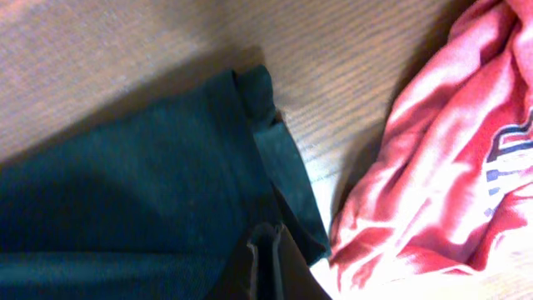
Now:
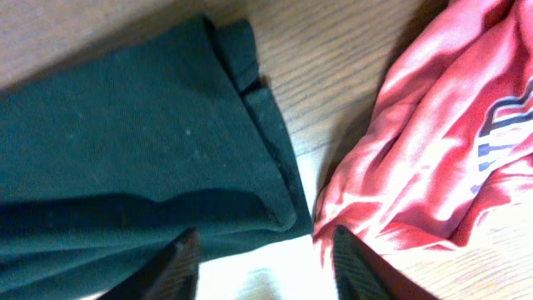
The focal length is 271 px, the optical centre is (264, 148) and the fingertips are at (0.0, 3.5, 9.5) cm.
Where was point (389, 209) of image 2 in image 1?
[403, 233]
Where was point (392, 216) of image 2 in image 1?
[407, 240]
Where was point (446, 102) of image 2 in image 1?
[452, 131]
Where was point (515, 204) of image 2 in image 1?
[532, 227]
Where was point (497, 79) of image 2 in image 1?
[499, 108]
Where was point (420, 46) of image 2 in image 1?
[423, 80]
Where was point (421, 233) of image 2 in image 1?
[438, 257]
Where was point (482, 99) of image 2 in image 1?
[486, 127]
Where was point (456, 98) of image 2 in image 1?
[461, 127]
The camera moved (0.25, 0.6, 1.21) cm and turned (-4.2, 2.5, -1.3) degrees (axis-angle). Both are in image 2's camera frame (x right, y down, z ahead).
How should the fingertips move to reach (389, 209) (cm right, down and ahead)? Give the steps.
Same point in image 1: (403, 233)
Lens distortion: small
Corrected for the turn = (403, 233) rotated by (4.2, -2.5, 1.3) degrees = (384, 213)
Parallax in x = 384 - 389 = -5 px, too small to triangulate
Estimated depth ≈ 18.7 cm
Right of the camera = (x - centre x) · depth / focal length = (389 - 264) · 18.7 / 271 = 8.6 cm
Down from the camera = (y - centre y) · depth / focal length = (209 - 148) · 18.7 / 271 = 4.2 cm
Offset = (right, down, depth) - fingertips = (8.6, 4.2, 18.7) - (0.0, 3.5, 9.5) = (8.6, 0.7, 9.2) cm
Would the fingertips close on that exact spot? no
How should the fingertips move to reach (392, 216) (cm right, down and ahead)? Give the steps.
Same point in image 1: (407, 240)
Lens distortion: small
Corrected for the turn = (407, 240) rotated by (4.2, -2.5, 1.3) degrees = (388, 220)
Parallax in x = 388 - 392 = -4 px, too small to triangulate
Estimated depth ≈ 19.2 cm
Right of the camera = (x - centre x) · depth / focal length = (392 - 264) · 19.2 / 271 = 9.1 cm
Down from the camera = (y - centre y) · depth / focal length = (216 - 148) · 19.2 / 271 = 4.8 cm
Offset = (right, down, depth) - fingertips = (9.1, 4.8, 19.2) - (0.0, 3.5, 9.5) = (9.1, 1.3, 9.7) cm
Would the fingertips close on that exact spot? no
